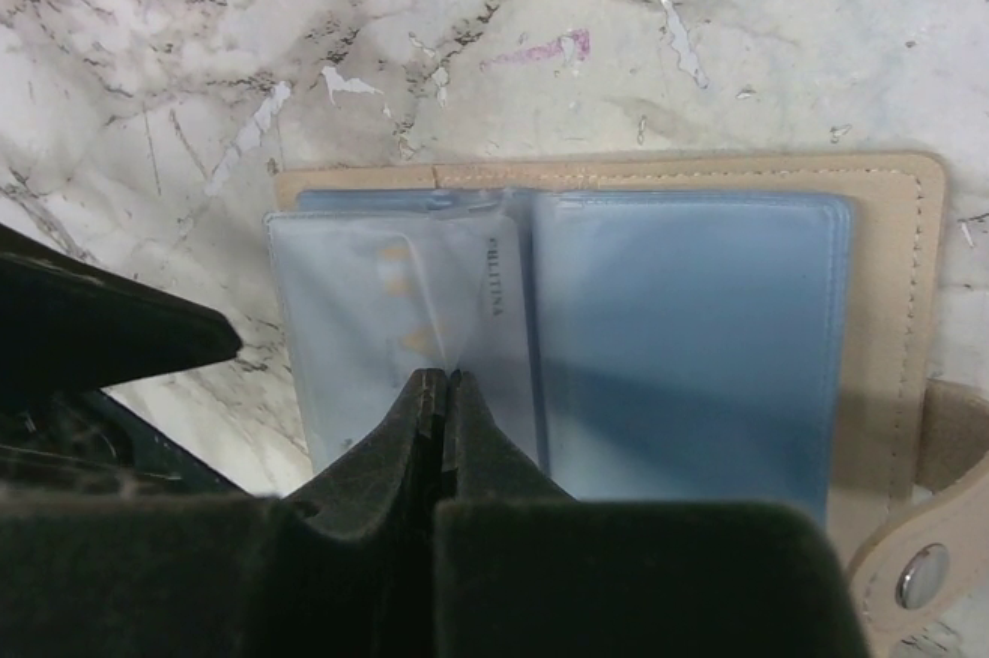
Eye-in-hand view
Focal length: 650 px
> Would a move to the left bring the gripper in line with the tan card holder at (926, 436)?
nope
